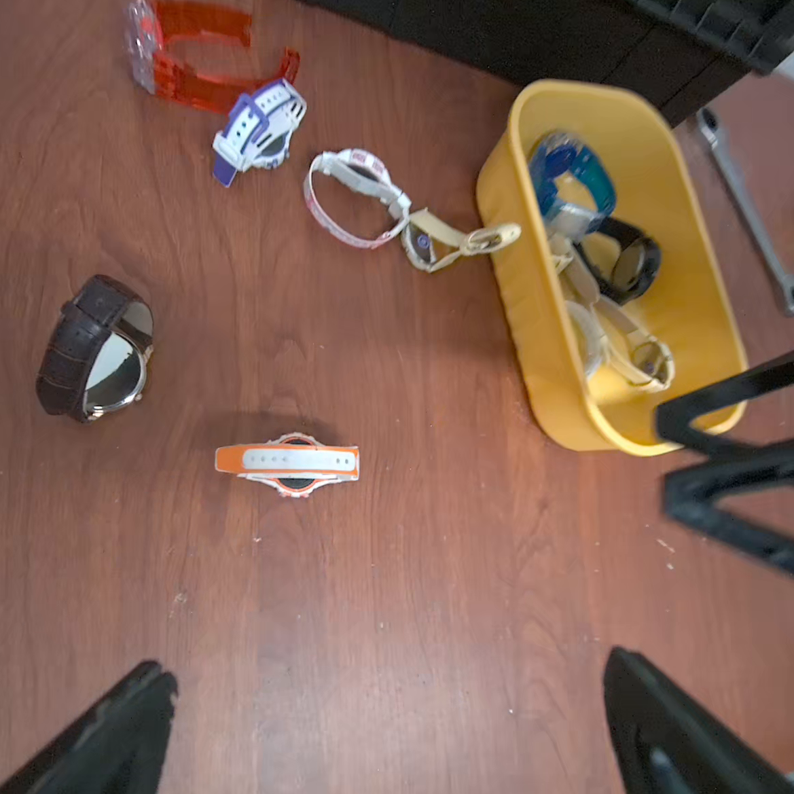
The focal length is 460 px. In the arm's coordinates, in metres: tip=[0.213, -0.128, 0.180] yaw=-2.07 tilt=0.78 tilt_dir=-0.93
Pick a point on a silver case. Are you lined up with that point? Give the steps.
Silver case: pixel (94, 349)
Going straight down, the gripper lands at: (277, 575)
Gap right in the image ≈ -0.088 m
Gap up in the image ≈ 0.093 m
Image right, in the arm's axes = (cos(yaw), sin(yaw)) = (cos(-2.07), sin(-2.07)) = (-0.479, -0.878)
Image up, in the arm's axes = (-sin(yaw), cos(yaw)) = (0.878, -0.479)
Move = gap right × image right + gap up × image up = -0.088 × (-0.479, -0.878) + 0.093 × (0.878, -0.479) = (0.124, 0.033) m
Goal = tip + move = (0.213, -0.128) + (0.124, 0.033) = (0.337, -0.095) m
Length of the move = √(0.124² + 0.033²) = 0.128 m
Lined up (within 0.02 m)? 0.128 ≥ 0.02, so no
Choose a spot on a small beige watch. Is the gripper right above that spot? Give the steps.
Small beige watch: pixel (447, 240)
Going straight down, the gripper lands at: (277, 575)
Gap right in the image ≈ 0.096 m
Gap up in the image ≈ 0.199 m
Image right, in the arm's axes = (cos(yaw), sin(yaw)) = (cos(-2.07), sin(-2.07)) = (-0.479, -0.878)
Image up, in the arm's axes = (-sin(yaw), cos(yaw)) = (0.878, -0.479)
Move = gap right × image right + gap up × image up = 0.096 × (-0.479, -0.878) + 0.199 × (0.878, -0.479) = (0.129, -0.180) m
Goal = tip + move = (0.213, -0.128) + (0.129, -0.180) = (0.342, -0.308) m
Length of the move = √(0.129² + (-0.180)²) = 0.221 m
Lined up (within 0.02 m)? 0.221 ≥ 0.02, so no
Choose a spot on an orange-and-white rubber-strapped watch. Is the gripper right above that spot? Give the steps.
Orange-and-white rubber-strapped watch: pixel (289, 462)
Going straight down, the gripper lands at: (277, 575)
Gap right in the image ≈ -0.002 m
Gap up in the image ≈ 0.055 m
Image right, in the arm's axes = (cos(yaw), sin(yaw)) = (cos(-2.07), sin(-2.07)) = (-0.479, -0.878)
Image up, in the arm's axes = (-sin(yaw), cos(yaw)) = (0.878, -0.479)
Move = gap right × image right + gap up × image up = -0.002 × (-0.479, -0.878) + 0.055 × (0.878, -0.479) = (0.049, -0.025) m
Goal = tip + move = (0.213, -0.128) + (0.049, -0.025) = (0.262, -0.153) m
Length of the move = √(0.049² + (-0.025)²) = 0.055 m
Lined up (within 0.02 m)? 0.055 ≥ 0.02, so no
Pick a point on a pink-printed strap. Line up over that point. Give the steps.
Pink-printed strap: pixel (355, 196)
Going straight down, the gripper lands at: (277, 575)
Gap right in the image ≈ 0.038 m
Gap up in the image ≈ 0.230 m
Image right, in the arm's axes = (cos(yaw), sin(yaw)) = (cos(-2.07), sin(-2.07)) = (-0.479, -0.878)
Image up, in the arm's axes = (-sin(yaw), cos(yaw)) = (0.878, -0.479)
Move = gap right × image right + gap up × image up = 0.038 × (-0.479, -0.878) + 0.230 × (0.878, -0.479) = (0.184, -0.144) m
Goal = tip + move = (0.213, -0.128) + (0.184, -0.144) = (0.397, -0.272) m
Length of the move = √(0.184² + (-0.144)²) = 0.234 m
Already lined up (within 0.02 m)? 0.234 ≥ 0.02, so no
